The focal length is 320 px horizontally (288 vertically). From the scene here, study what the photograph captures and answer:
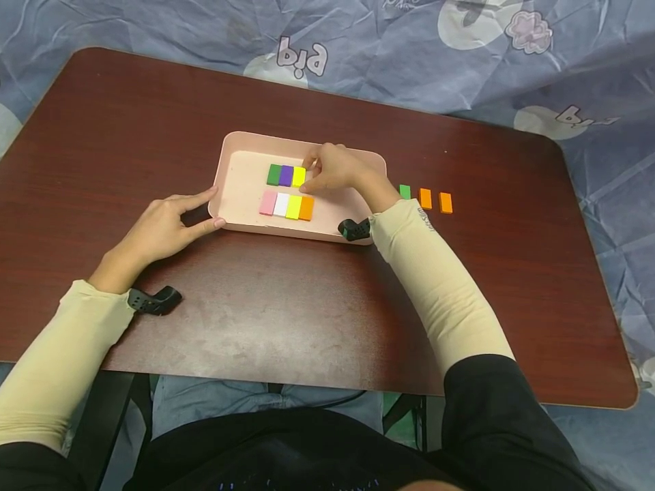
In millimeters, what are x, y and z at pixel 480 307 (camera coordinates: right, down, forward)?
(156, 69, 336)

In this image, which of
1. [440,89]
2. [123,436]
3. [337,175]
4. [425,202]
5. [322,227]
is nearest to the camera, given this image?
[337,175]

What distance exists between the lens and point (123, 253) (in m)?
0.374

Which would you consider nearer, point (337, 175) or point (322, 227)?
point (337, 175)

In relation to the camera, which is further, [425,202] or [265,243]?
[425,202]

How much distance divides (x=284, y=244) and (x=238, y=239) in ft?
0.228

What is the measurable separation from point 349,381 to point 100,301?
0.317m

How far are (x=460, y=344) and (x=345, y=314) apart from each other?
180 mm

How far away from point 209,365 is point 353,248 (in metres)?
0.280

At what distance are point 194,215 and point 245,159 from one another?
0.447 ft

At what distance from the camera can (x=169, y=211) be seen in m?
0.392

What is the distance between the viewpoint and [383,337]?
471mm

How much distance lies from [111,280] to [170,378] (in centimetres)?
28.4

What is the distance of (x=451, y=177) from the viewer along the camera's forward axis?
2.029 feet

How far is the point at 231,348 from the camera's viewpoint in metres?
0.413

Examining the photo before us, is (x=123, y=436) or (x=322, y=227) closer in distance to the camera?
(x=322, y=227)

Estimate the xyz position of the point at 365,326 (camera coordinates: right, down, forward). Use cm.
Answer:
(5.4, 12.8, 46.3)

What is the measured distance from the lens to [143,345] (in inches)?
15.49

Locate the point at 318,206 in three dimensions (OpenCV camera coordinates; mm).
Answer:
(-15, -72, 526)

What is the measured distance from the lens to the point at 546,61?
1.797 feet

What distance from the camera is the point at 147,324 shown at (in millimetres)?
403

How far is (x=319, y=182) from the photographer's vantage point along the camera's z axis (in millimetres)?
491

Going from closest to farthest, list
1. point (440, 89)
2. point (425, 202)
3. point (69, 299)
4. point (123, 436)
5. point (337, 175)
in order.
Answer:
1. point (69, 299)
2. point (337, 175)
3. point (425, 202)
4. point (440, 89)
5. point (123, 436)
